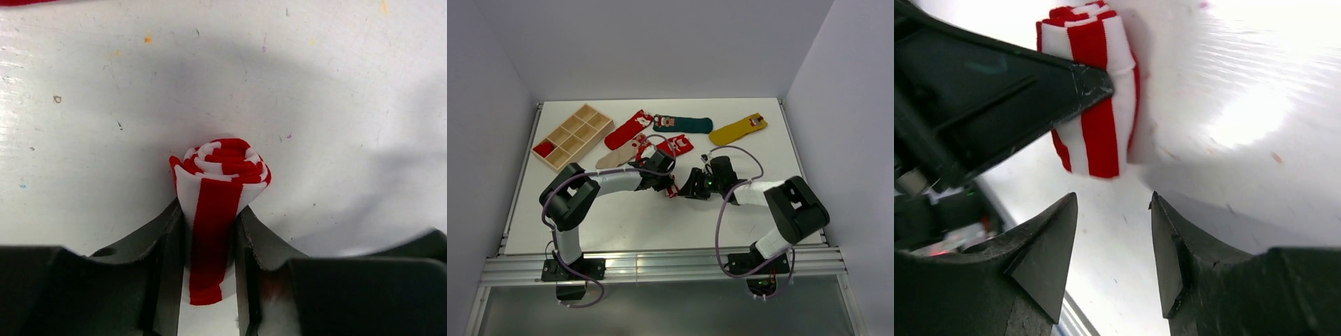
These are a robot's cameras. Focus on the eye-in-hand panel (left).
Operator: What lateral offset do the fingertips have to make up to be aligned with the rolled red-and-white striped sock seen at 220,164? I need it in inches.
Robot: Right: 0.2 inches.
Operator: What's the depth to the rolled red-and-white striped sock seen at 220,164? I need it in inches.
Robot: 4.5 inches.
